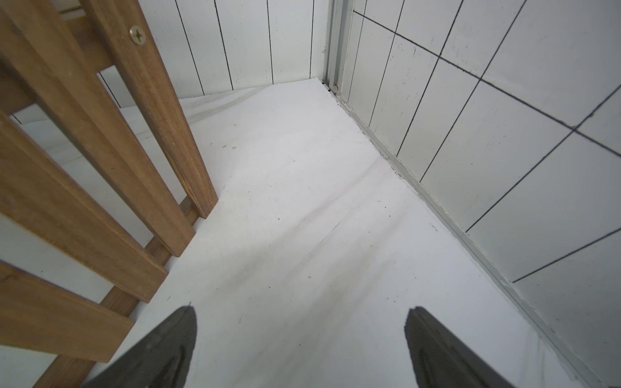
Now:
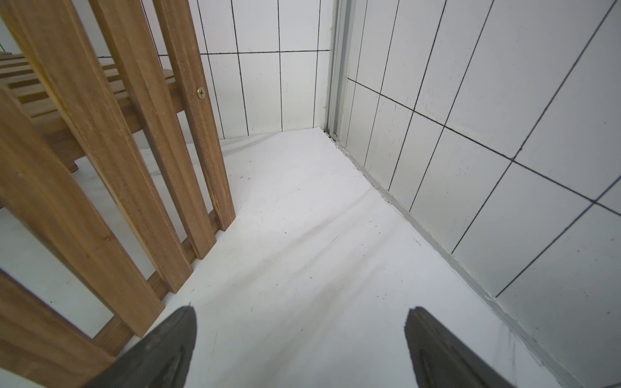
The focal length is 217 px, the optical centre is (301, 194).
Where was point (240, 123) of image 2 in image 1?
[221, 73]
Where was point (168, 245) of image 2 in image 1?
[125, 255]
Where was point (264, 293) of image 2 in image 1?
[254, 299]
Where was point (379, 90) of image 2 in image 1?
[395, 28]
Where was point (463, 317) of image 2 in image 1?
[487, 323]
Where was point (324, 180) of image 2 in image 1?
[324, 148]
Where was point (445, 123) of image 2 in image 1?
[483, 75]
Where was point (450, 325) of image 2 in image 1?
[472, 333]
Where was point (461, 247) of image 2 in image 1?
[480, 229]
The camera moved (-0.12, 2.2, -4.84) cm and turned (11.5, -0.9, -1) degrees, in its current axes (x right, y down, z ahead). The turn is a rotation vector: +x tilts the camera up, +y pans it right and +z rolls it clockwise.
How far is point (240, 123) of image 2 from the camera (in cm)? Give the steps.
Match in image 1: (221, 73)
Lens distortion: small, but non-square pixels can throw off triangulation
Estimated depth ~ 46.9 cm
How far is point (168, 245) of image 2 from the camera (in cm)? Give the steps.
Match in image 1: (125, 255)
Lens distortion: small
Without the rotation = (125, 255) rotated by (-11.5, 0.9, 1) degrees = (115, 301)
Disparity in y = 301 - 245 = 56 px
Pixels from centre = 301 - 194 = 107 px
Depth = (focal length * move down - pixels from centre * move ahead) / disparity = (217 * 2.2 - 107 * (-4.84)) / 56 = (477.4 - (-517.88)) / 56 = 995.28 / 56 = 17.8 cm
